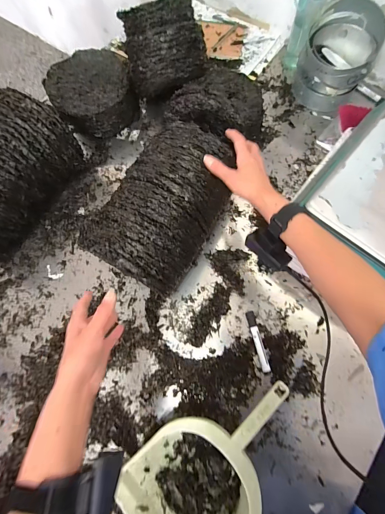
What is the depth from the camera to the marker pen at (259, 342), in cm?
58.1
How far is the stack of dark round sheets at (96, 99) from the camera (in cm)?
75.0
